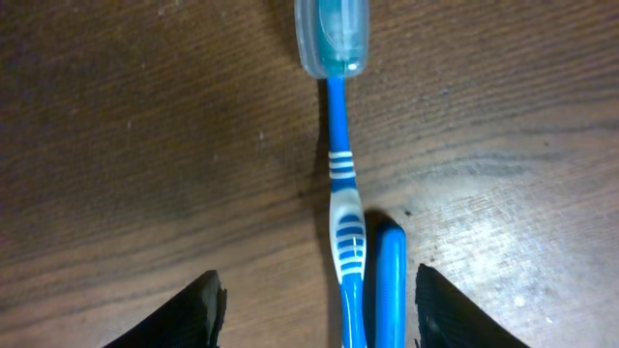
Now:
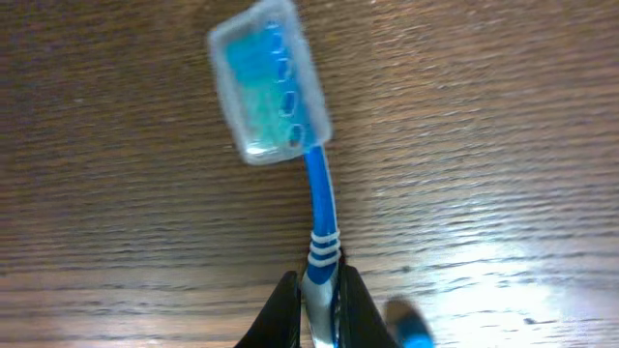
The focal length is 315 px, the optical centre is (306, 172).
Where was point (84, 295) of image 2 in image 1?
[44, 280]
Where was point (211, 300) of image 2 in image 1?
[152, 257]
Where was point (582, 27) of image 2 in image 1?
out of view
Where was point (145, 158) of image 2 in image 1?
[63, 150]
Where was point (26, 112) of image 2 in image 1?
out of view
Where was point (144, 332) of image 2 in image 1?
[104, 299]
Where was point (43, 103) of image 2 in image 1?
out of view
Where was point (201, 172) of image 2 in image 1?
[114, 152]
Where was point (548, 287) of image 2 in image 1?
[414, 183]
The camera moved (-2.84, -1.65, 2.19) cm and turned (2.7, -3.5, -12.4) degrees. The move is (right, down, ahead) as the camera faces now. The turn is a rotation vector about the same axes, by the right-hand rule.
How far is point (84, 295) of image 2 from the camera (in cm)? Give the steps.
Same point in image 1: (44, 280)
Lens distortion: small
Without the rotation = (44, 280) rotated by (-2.7, 3.5, 12.4) degrees = (54, 236)
Disparity in y = 236 - 295 = -59 px
Pixels from centre = 236 - 172 = 64 px
Depth = (focal length * move down - pixels from centre * move ahead) / disparity = (315 * (-1.65) - 64 * 2.19) / (-59) = (-519.75 - 140.16) / (-59) = -659.91 / (-59) = 11.2 cm
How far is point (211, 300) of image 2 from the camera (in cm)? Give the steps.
Same point in image 1: (152, 257)
Lens distortion: small
Without the rotation = (152, 257) rotated by (-2.7, 3.5, 12.4) degrees = (158, 238)
Disparity in y = 238 - 300 = -62 px
Pixels from centre = 238 - 172 = 66 px
Depth = (focal length * move down - pixels from centre * move ahead) / disparity = (315 * (-1.65) - 66 * 2.19) / (-62) = (-519.75 - 144.54) / (-62) = -664.29 / (-62) = 10.7 cm
